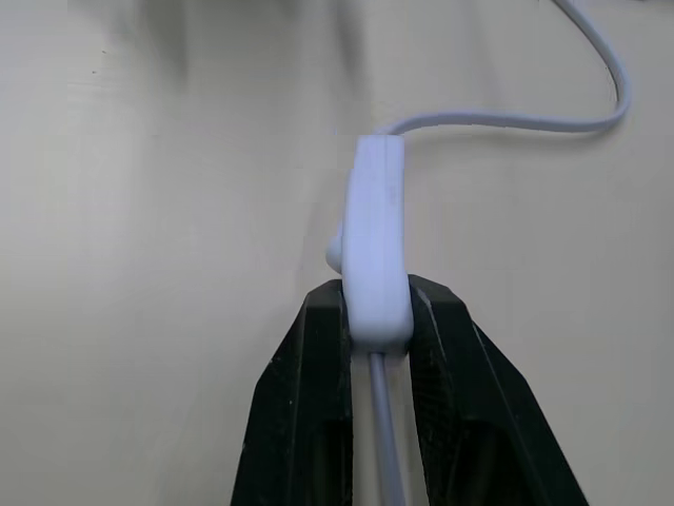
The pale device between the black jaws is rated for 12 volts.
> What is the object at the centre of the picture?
A white inline cord switch
> Tell me which of the switch seen at [378, 248] and the spot at pixel [183, 66] is more distant from the lens.
the spot at pixel [183, 66]
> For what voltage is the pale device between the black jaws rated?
The device is rated for 12 volts.
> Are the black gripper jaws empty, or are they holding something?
Holding something
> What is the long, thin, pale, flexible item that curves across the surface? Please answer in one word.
Cable
